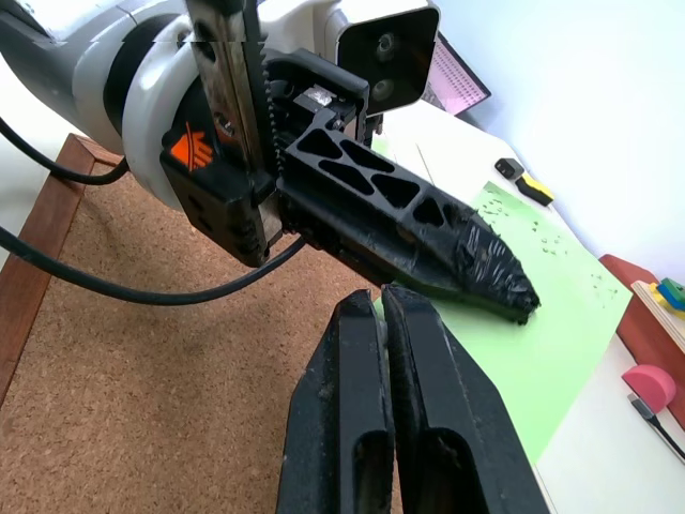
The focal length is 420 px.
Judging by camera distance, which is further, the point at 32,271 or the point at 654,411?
the point at 654,411

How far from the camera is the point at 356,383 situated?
0.064m

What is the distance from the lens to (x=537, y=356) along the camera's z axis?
0.108m

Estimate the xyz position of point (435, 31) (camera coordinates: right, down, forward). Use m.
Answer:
(0.034, -0.078, 0.144)

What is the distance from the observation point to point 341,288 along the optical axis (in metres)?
0.290

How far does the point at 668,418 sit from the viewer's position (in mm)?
455

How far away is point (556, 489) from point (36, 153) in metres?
0.382

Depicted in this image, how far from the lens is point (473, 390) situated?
0.065 meters

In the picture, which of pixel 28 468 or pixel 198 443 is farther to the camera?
pixel 198 443

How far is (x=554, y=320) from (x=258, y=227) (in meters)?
0.086

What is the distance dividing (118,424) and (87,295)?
62 millimetres

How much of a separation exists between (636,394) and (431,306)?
50.2 centimetres

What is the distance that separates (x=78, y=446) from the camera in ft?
0.497

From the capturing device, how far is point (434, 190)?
11.1 cm

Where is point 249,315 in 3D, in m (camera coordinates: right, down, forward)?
(-0.048, 0.032, 0.233)

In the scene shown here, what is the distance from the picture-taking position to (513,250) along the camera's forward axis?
12.3 cm

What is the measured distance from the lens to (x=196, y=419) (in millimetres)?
181

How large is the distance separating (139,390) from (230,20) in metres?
0.154

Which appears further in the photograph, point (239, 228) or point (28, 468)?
point (28, 468)

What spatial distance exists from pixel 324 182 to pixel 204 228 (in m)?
0.044

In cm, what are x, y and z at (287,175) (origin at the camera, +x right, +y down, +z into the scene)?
(-1.4, -2.3, 11.5)

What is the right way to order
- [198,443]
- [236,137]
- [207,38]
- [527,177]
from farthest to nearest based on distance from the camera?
[527,177], [198,443], [236,137], [207,38]

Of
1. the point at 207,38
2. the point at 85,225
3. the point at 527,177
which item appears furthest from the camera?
the point at 527,177
